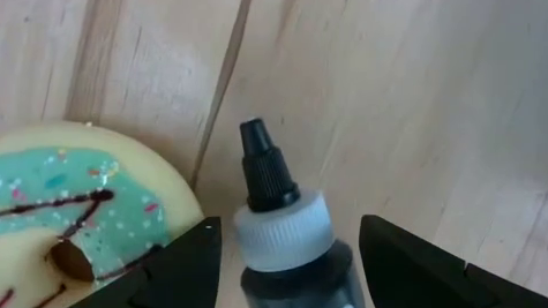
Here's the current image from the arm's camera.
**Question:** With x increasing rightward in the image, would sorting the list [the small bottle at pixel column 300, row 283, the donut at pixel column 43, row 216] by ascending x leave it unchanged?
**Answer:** no

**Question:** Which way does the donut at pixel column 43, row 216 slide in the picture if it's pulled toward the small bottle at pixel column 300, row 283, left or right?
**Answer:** right

